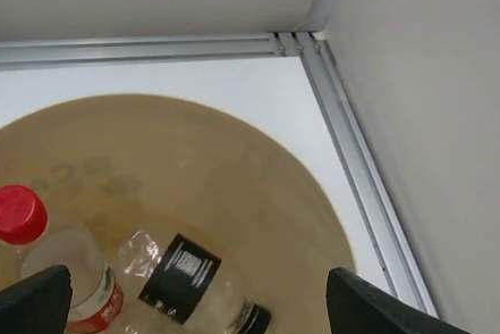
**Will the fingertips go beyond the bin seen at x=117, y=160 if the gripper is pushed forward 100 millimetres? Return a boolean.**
false

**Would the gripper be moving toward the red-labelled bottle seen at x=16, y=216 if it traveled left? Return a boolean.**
true

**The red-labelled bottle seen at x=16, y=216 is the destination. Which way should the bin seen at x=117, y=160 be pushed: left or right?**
left

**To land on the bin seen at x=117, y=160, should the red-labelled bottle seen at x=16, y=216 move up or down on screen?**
up

